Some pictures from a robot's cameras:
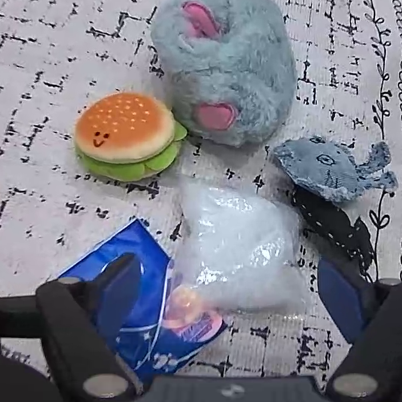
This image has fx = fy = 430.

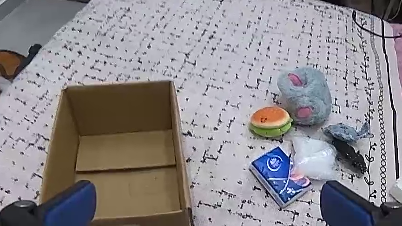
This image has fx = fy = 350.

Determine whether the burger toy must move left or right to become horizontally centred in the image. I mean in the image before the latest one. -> right
